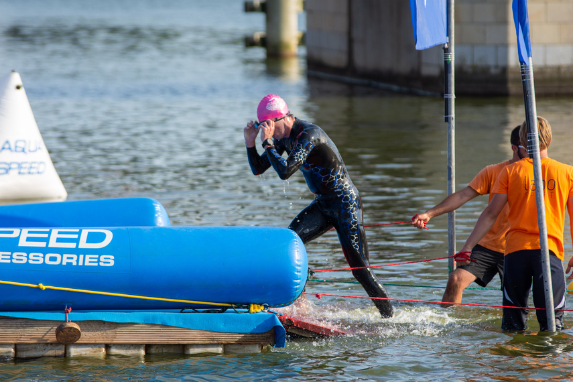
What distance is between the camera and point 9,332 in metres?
11.7

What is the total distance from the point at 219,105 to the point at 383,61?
830 centimetres

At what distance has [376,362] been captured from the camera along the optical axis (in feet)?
38.7

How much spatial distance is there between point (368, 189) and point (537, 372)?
42.8 ft

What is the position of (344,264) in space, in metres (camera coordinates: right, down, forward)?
(0.61, 0.77, 17.03)

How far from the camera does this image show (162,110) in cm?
4281

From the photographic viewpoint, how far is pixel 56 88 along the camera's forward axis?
50594 millimetres

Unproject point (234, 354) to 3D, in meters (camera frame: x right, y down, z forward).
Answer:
(-0.39, 1.22, 12.16)

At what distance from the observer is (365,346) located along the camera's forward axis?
12.5 meters

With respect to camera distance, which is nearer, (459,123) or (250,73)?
(459,123)

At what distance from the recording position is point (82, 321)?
38.5ft

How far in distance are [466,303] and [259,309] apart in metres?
3.10

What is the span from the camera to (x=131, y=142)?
3347 cm

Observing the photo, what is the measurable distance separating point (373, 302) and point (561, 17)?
29333 millimetres

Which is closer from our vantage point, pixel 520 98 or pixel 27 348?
pixel 27 348

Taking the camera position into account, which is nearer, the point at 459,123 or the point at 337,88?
the point at 459,123

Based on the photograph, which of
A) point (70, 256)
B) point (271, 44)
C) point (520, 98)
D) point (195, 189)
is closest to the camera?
point (70, 256)

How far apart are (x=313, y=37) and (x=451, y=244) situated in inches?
1839

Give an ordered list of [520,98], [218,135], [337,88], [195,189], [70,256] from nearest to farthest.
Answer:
1. [70,256]
2. [195,189]
3. [218,135]
4. [520,98]
5. [337,88]

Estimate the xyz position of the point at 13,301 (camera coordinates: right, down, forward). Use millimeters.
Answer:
(-1946, 791, 11602)

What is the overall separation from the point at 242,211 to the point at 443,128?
1457 cm

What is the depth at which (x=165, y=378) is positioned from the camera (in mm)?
11219

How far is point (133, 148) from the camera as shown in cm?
3206
